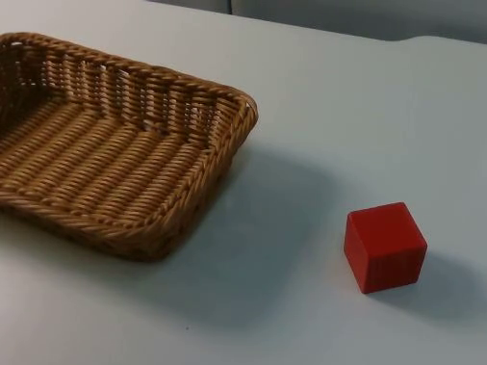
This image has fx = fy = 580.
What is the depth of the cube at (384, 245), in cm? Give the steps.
Physical size ≈ 6.8 cm
Endpoints: (376, 206), (394, 287)
Size in pixels = √((394 - 376)² + (287 - 206)²) = 83 px
Distance = focal length · physical size / size in pixels = 580 · 6.8 / 83 = 47.5 cm
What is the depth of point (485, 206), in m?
0.554
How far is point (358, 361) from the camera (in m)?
0.442
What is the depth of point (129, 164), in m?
0.560
